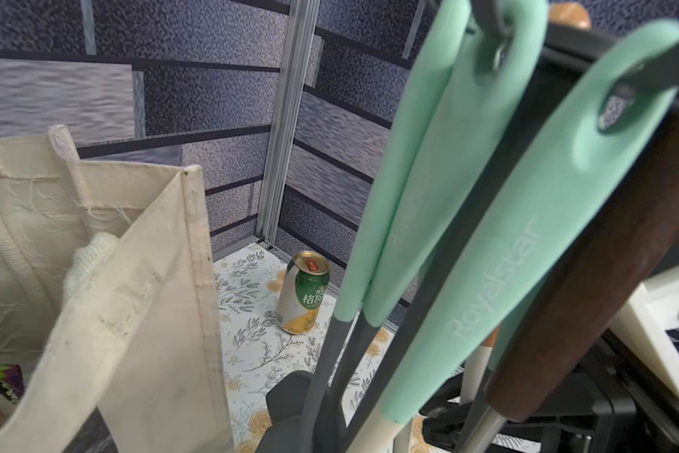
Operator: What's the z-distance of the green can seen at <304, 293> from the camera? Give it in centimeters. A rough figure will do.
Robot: ~51 centimeters
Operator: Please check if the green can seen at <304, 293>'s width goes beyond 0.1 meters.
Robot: nope
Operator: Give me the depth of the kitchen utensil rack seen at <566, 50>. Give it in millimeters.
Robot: ~83 millimeters
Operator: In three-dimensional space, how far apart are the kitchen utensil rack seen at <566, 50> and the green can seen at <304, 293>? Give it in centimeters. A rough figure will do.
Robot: ~44 centimeters
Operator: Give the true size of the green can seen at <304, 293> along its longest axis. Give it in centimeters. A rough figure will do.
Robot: ~12 centimeters
